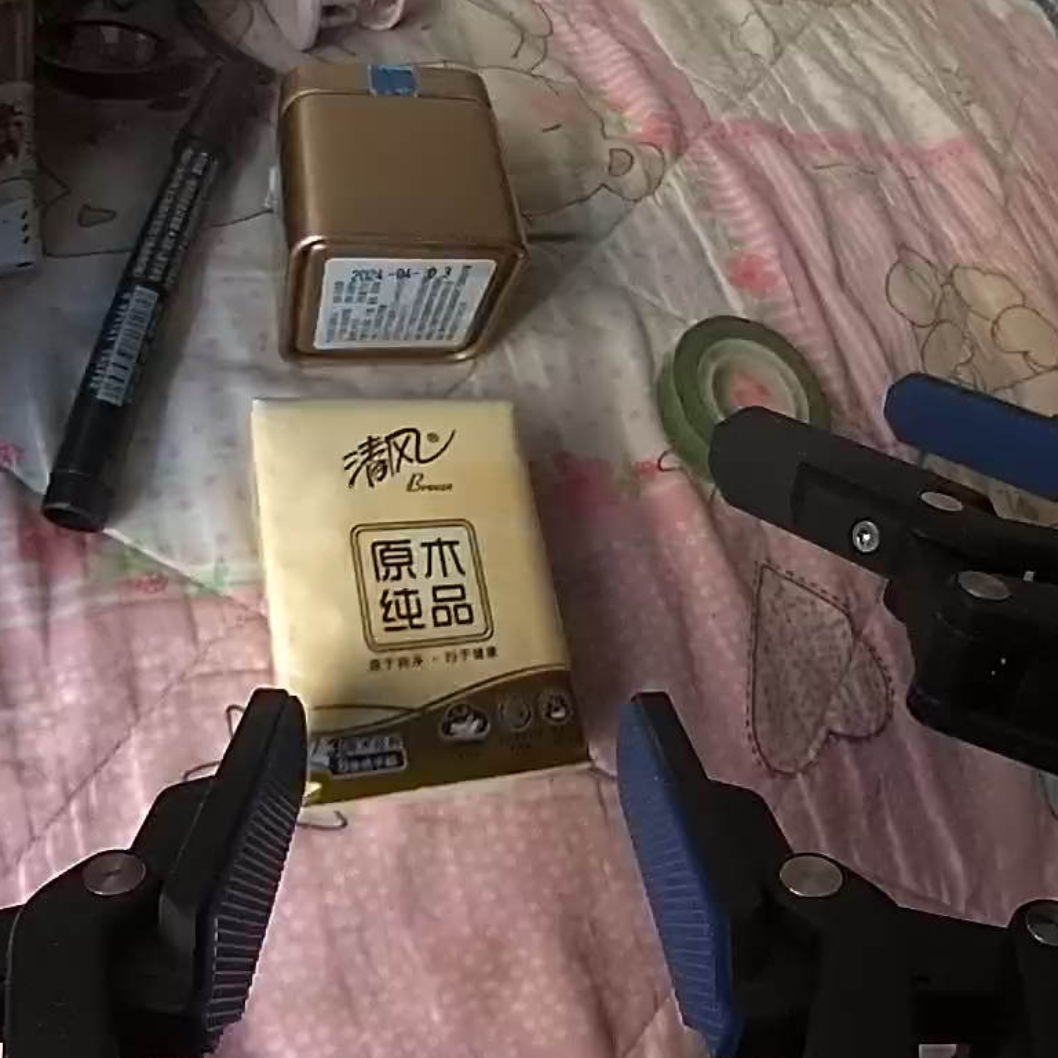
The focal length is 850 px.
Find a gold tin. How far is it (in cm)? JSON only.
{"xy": [396, 215], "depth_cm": 15.5}
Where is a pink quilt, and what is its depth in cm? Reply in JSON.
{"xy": [879, 160], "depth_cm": 28.6}
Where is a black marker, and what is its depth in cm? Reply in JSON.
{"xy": [141, 312], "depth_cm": 17.0}
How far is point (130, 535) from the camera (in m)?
0.161
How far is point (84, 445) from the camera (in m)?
0.156
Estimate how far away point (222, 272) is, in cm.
19.0
